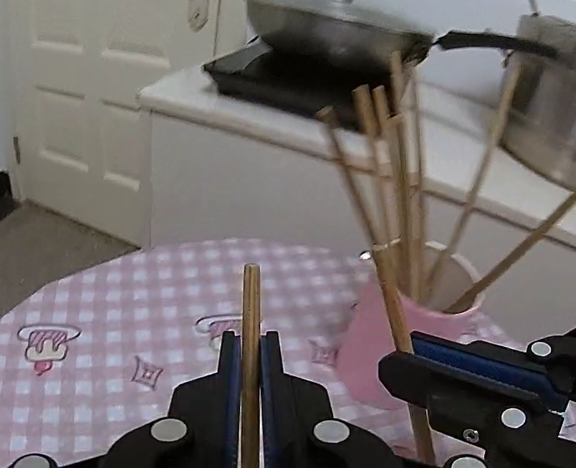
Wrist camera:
depth from camera for the surface at x=494, y=251
I need it in centimetres. Leave out the unit. 53.4
How far off is the surface at x=168, y=97 from whoever took this picture, in centimetres? Leave out the unit. 58.9
From this vantage point, how far off is the surface at x=218, y=46, in centimetres? Leave out the unit. 102.1
Distance from camera: which is greater, the surface at x=26, y=283 or the surface at x=418, y=342? surface at x=26, y=283
how far between the surface at x=418, y=342 and the surface at x=494, y=251
I need it in centimetres. Leave out the unit. 45.7
Please report the distance between the lens and the surface at x=202, y=228. I need it in centimetres. Leave out the unit. 67.0
